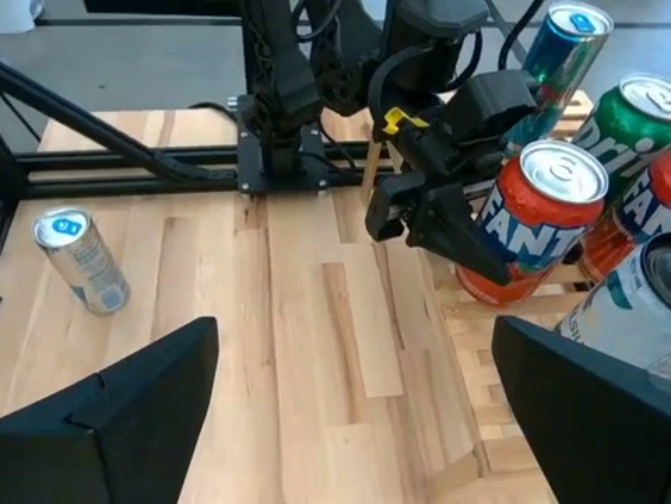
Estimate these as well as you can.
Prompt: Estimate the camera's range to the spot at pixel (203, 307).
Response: Looks like 52.4 cm.

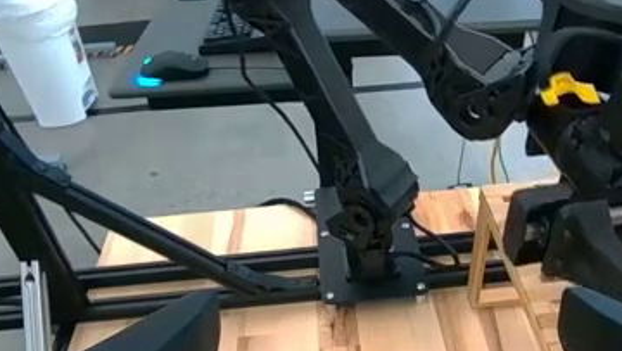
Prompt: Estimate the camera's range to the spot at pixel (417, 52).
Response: Looks like 45.7 cm.

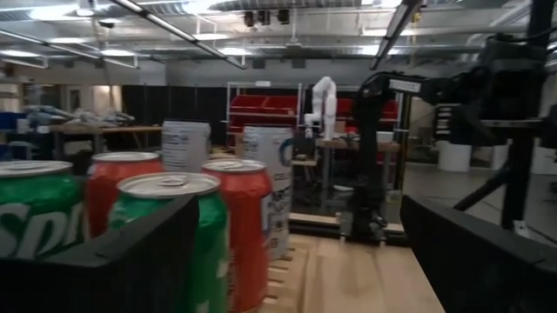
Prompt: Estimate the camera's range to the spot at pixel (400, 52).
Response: Looks like 500.2 cm.

